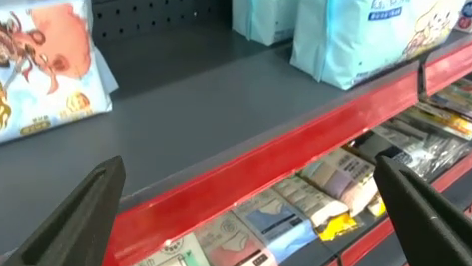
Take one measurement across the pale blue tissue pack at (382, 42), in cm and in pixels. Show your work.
Actual size ~ 18.5 cm
Edges: (293, 42), (441, 42)
Size in the image = 441 - 293 = 148 px
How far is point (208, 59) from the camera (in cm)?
42.5
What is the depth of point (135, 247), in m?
0.25
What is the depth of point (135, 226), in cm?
24.4
